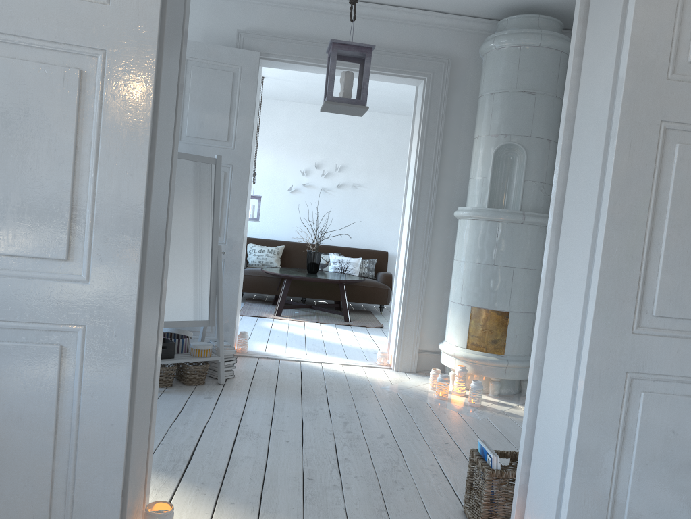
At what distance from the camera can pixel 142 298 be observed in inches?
66.6

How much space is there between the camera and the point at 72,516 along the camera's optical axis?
163 cm

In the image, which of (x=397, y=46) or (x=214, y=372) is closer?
(x=214, y=372)

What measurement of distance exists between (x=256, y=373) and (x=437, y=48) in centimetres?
286

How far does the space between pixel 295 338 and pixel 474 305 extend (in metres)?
2.06

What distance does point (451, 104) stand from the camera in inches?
187

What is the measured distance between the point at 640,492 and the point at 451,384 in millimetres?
2742

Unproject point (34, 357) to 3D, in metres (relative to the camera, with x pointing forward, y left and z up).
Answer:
(1.57, 0.81, -0.23)

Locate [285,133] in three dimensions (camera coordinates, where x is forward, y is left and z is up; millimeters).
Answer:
(8558, 854, 1957)

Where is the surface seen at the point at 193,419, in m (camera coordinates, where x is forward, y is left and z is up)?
(3.20, 0.81, -0.80)

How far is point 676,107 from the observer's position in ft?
5.50

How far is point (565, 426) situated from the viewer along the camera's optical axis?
183 cm

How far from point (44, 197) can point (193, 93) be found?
3.11m

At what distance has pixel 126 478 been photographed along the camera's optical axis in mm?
1727

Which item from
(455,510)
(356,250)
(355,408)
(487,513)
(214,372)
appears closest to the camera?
(487,513)

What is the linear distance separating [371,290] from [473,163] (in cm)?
356

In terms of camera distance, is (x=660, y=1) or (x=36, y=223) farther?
(x=660, y=1)

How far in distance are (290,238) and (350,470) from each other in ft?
20.2

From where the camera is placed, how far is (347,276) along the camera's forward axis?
7.53 metres

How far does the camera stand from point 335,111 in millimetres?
3168

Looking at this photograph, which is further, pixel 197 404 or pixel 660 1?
pixel 197 404

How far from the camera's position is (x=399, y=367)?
4813 millimetres

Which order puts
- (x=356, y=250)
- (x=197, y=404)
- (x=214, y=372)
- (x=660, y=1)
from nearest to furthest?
1. (x=660, y=1)
2. (x=197, y=404)
3. (x=214, y=372)
4. (x=356, y=250)
